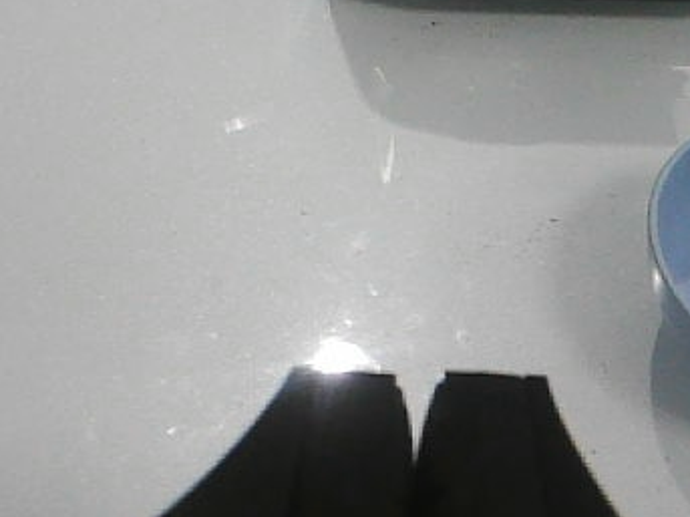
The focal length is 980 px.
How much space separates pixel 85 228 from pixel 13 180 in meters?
0.046

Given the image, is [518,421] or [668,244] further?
[668,244]

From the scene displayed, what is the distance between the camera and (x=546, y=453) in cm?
9.9

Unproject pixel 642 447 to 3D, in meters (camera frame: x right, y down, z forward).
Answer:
(0.111, 0.071, 0.365)

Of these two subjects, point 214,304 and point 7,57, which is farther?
point 7,57

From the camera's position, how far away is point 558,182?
44.6 cm

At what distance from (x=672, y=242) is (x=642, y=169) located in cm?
6.7

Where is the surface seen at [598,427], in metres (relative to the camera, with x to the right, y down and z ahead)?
(0.096, 0.064, 0.371)

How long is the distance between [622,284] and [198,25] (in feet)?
0.845

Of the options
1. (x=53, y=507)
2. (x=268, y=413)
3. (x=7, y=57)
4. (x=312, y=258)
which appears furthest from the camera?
(x=7, y=57)

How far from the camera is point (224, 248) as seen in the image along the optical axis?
428 mm

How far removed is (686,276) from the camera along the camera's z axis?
1.325ft

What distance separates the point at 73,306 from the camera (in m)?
0.413

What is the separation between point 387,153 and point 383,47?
0.075 m

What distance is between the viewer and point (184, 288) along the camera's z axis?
41.7 cm

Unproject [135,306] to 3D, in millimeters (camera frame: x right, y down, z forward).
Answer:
(-85, 19, 412)

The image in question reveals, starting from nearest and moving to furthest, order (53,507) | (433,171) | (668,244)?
1. (53,507)
2. (668,244)
3. (433,171)

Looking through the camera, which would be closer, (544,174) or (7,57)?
(544,174)

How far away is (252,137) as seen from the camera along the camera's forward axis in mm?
467

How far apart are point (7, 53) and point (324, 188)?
0.608 ft

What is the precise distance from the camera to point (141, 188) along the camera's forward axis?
0.451 metres

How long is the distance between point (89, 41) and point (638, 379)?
31.9cm

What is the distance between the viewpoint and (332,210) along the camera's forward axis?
439mm
